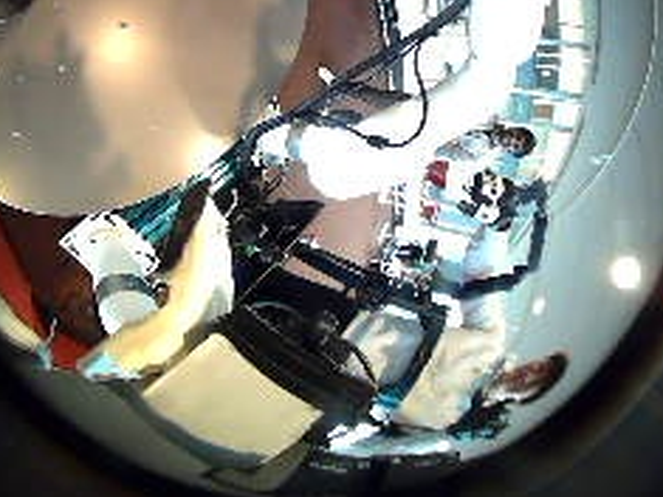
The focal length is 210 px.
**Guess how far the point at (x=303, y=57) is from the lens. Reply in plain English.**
1.132 m.

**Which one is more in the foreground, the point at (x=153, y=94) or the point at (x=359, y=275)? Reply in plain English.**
The nearer one is the point at (x=153, y=94).

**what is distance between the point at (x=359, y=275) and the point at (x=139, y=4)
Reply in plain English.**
Just about 0.912 m.

